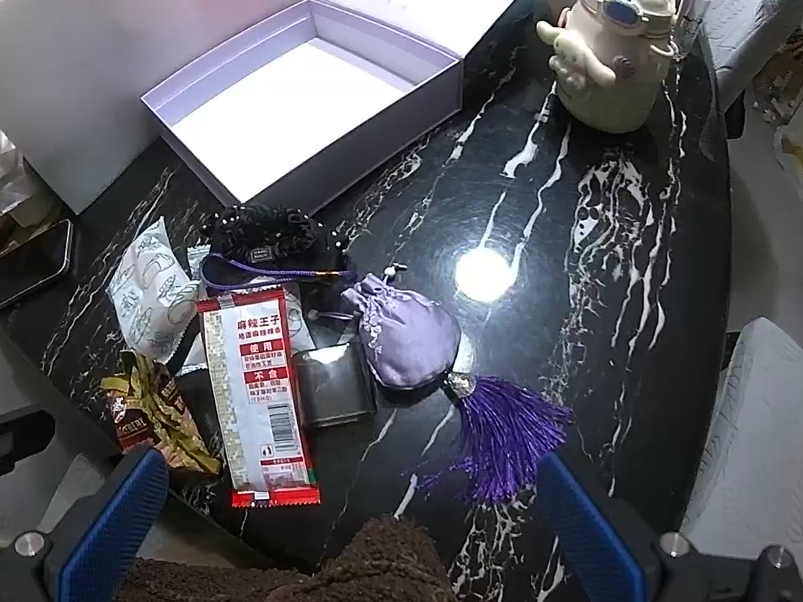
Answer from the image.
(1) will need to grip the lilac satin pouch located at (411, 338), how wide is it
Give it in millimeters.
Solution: 56 mm, roughly.
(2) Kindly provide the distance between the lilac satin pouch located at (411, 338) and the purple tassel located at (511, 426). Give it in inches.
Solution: approx 3.3 in
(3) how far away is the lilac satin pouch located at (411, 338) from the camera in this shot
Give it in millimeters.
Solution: Its depth is about 258 mm.
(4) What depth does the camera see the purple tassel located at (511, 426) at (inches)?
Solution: Approximately 10.1 in.
